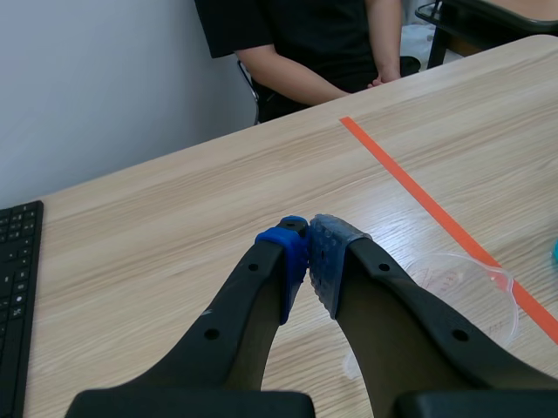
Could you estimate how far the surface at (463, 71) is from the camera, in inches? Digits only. 27.0
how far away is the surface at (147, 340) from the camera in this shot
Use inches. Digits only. 15.0
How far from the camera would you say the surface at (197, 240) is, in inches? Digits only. 18.4
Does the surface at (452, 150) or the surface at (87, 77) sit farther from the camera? surface at (87, 77)
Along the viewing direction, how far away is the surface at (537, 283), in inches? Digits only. 14.8
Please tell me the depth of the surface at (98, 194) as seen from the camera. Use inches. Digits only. 21.7
